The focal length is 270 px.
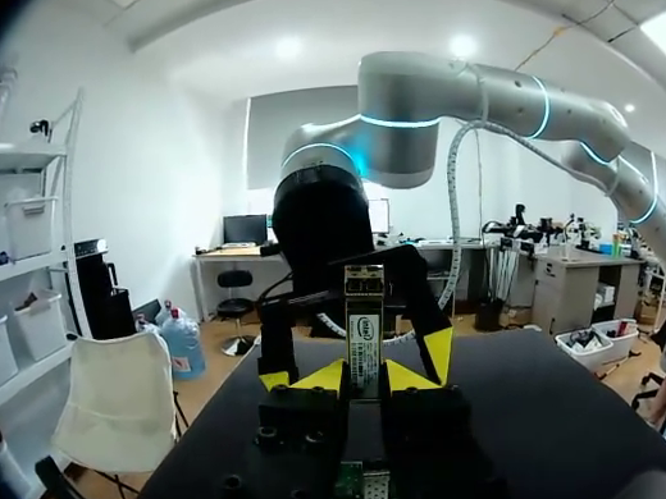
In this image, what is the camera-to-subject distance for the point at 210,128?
2.69 meters

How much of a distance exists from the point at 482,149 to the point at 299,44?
220.5 centimetres

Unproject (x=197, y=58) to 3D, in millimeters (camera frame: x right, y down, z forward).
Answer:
(-1303, -1757, 1786)

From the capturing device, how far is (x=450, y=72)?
0.23 metres

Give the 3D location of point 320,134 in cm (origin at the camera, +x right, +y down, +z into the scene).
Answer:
(-1.8, -14.8, 32.8)

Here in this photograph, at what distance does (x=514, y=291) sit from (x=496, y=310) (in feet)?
0.78

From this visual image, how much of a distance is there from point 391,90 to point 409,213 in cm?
266.2

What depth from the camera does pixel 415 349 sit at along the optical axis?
0.52m

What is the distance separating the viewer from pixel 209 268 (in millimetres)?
2728

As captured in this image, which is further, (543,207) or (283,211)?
(543,207)

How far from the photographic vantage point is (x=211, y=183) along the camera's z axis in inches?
111.98

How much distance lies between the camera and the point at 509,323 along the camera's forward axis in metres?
2.02

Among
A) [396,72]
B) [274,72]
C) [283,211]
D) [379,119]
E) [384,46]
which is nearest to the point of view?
[283,211]

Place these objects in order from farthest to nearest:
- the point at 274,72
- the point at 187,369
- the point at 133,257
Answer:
the point at 274,72 > the point at 133,257 > the point at 187,369

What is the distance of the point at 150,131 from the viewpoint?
1.80 metres

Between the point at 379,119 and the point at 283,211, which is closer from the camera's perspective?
the point at 283,211

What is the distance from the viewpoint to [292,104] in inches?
111.82

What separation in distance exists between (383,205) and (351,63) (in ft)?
5.01

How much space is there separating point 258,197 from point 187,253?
1062mm

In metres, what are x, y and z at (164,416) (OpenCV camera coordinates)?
(-0.640, 0.590, 0.701)

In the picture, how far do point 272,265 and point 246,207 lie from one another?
2.584ft

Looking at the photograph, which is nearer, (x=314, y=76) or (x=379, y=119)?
(x=379, y=119)

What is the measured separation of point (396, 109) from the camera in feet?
0.83
